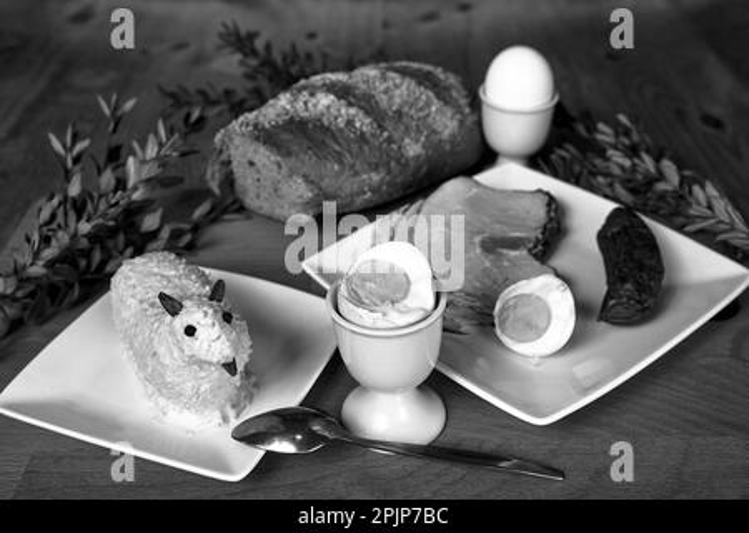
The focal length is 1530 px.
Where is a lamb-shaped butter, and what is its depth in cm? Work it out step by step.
Location: (182, 338)
Opposite edges: (137, 257), (228, 422)
Size in the image = √((228 - 137)² + (422 - 257)²) = 188 px
Actual size ≈ 7.8 cm
Distance from the camera = focal length × actual size / size in the image = 1530 × 7.8 / 188 = 63.5 cm
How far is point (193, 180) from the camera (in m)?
0.867
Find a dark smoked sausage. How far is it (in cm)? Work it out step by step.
Location: (629, 267)
Opposite edges: (624, 207), (631, 322)
Size in the image = √((631 - 624)² + (322 - 207)²) = 115 px
Actual size ≈ 5.4 cm
Distance from the camera = focal length × actual size / size in the image = 1530 × 5.4 / 115 = 71.8 cm
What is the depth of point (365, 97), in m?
0.839
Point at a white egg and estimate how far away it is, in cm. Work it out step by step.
Location: (388, 287)
Opposite edges: (338, 308), (430, 268)
Size in the image = √((430 - 338)² + (308 - 268)²) = 100 px
Actual size ≈ 4.0 cm
Distance from the camera = focal length × actual size / size in the image = 1530 × 4.0 / 100 = 61.2 cm
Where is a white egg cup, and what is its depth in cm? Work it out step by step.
Location: (391, 377)
Opposite edges: (337, 283), (408, 442)
Size in the image = √((408 - 337)² + (442 - 283)²) = 174 px
Actual size ≈ 7.2 cm
Distance from the camera = focal length × actual size / size in the image = 1530 × 7.2 / 174 = 63.3 cm
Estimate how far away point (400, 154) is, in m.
0.829
